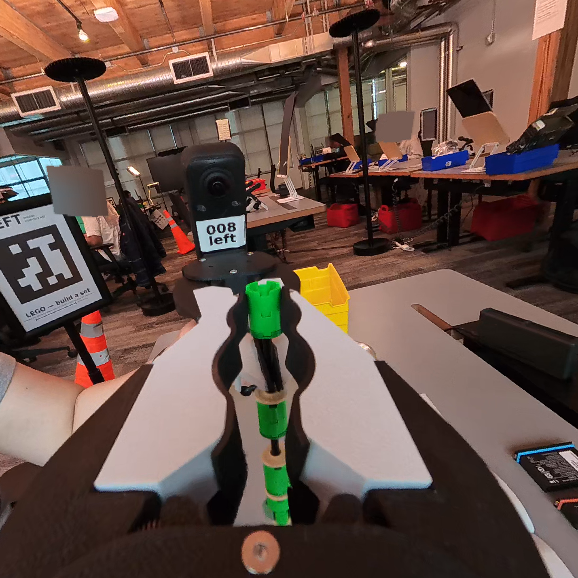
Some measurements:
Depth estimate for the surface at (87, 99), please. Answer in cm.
247.0 centimeters
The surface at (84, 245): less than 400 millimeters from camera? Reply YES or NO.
NO
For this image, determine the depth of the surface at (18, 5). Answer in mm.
4233 millimeters
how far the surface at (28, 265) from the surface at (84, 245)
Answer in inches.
5.4 inches
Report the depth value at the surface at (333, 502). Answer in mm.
56 millimeters
